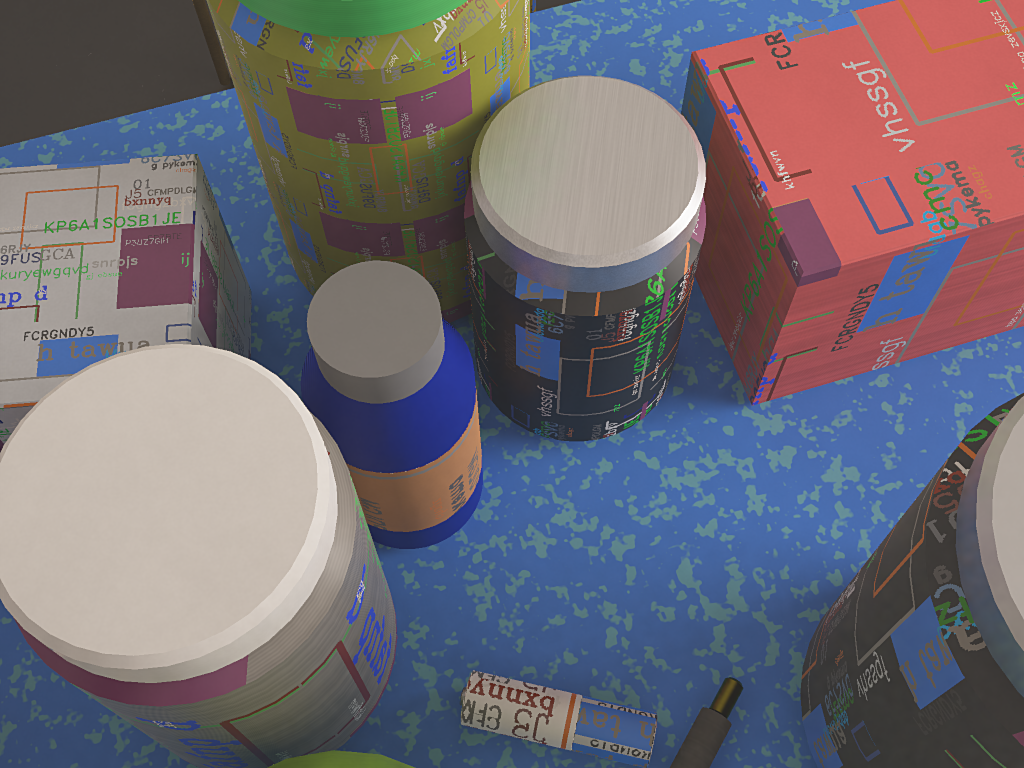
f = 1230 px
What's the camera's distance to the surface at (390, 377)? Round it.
0.27 m
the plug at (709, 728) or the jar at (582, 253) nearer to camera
the jar
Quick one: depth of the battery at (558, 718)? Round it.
0.32 m
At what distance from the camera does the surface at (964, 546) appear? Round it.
0.21 m
